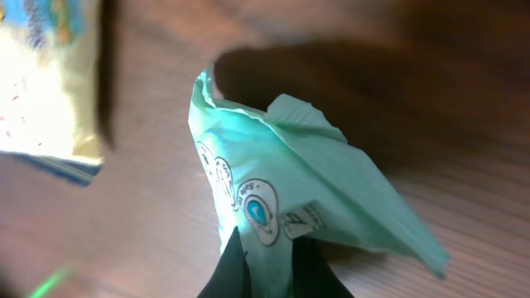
In the gripper's camera frame: up or down to point at the pale green packet? -> Up
Tell me whether the pale green packet is left or right of the end effector. -> Right
Lateral offset direction of the snack bag at pixel x=48, y=27 relative to the TCP: left or right? -> Left
The snack bag at pixel x=48, y=27: does the gripper go up or down in its camera picture to point straight at it? -> Up
What's the forward offset of the snack bag at pixel x=48, y=27 from the fingertips along the tool axis? -> 2.0 cm
How far into the scene is the pale green packet, counting from the camera? -> 6.8 cm
